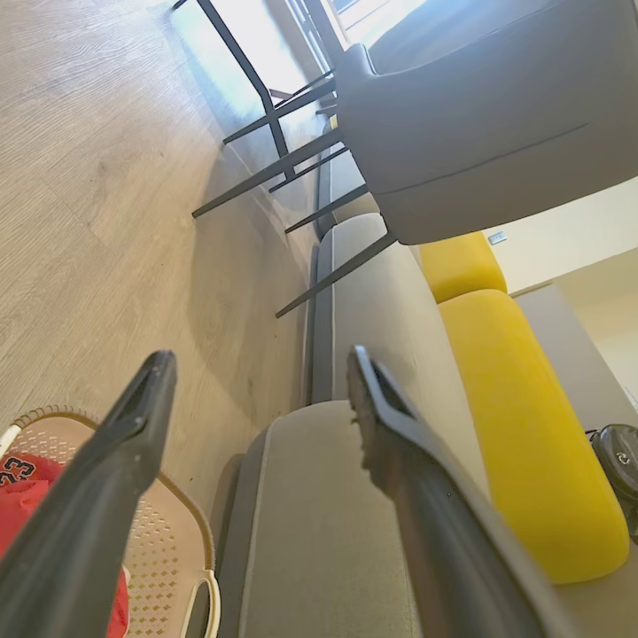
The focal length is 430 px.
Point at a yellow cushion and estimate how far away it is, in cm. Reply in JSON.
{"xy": [552, 494], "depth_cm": 124.2}
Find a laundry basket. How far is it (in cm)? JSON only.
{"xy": [170, 561], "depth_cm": 50.4}
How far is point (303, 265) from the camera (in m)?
1.622
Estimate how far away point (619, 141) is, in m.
0.789
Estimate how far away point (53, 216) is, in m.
0.702
